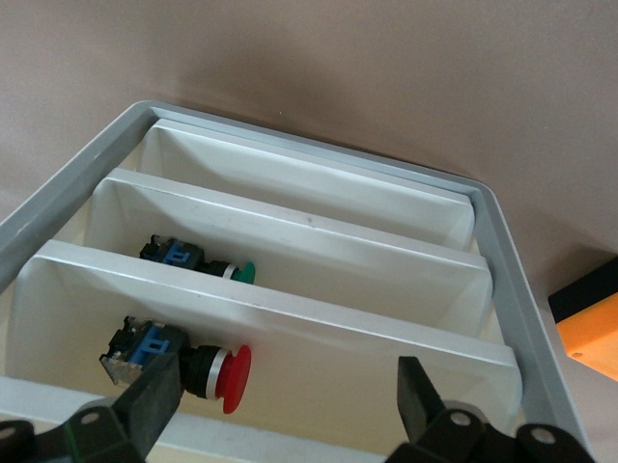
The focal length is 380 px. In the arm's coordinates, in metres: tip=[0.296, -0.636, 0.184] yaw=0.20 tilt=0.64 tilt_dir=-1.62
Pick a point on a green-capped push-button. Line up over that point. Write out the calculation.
Green-capped push-button: at (198, 262)
Spot straight below the gripper: (288, 377)
Gap right in the picture ~ -0.087 m
Gap up in the picture ~ -0.030 m (measured in the arm's xy plane; from this camera angle, the point appears above the landing spot)
Picture right, in the arm's axes = (cos(yaw), sin(yaw)) = (cos(0.20), sin(0.20)) = (0.980, 0.199)
Picture up, in the arm's axes = (-sin(yaw), cos(yaw)) = (-0.199, 0.980)
Move = gap right * picture right + gap up * picture up = -0.087 * (0.980, 0.199) + (-0.030) * (-0.199, 0.980) = (-0.079, -0.047) m
New position = tip + move = (0.296, -0.636) + (-0.079, -0.047) = (0.217, -0.683) m
Length of the move = sqrt((-0.079)**2 + (-0.047)**2) = 0.092 m
Lined up before moving (within 0.02 m)? 0.092 >= 0.02, so no
